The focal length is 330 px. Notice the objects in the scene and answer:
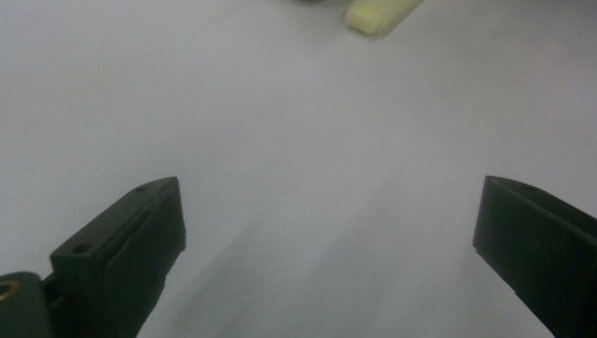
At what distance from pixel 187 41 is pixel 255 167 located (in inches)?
3.93

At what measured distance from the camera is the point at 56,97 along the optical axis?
0.167m

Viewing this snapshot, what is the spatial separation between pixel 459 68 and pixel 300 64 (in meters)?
0.092

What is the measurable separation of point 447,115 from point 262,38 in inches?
4.53

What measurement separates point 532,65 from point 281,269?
0.189m

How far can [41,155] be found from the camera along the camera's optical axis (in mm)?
148

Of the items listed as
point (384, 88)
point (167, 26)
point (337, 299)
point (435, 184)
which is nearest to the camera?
point (337, 299)

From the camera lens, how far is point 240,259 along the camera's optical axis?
126 mm

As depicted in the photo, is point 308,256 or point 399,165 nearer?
point 308,256

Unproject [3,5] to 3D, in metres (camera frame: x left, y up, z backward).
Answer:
(0.188, 0.104, -0.209)

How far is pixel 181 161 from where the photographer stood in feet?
0.488

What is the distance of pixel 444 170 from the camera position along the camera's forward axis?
15.1cm

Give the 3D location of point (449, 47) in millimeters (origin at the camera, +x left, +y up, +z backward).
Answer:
(-92, 74, -200)

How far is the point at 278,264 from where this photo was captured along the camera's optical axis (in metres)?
0.125

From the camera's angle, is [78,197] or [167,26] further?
[167,26]

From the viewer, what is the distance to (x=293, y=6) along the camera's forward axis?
0.716 ft

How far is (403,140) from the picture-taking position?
0.524 ft

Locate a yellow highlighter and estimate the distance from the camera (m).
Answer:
[388,5], 0.200 m
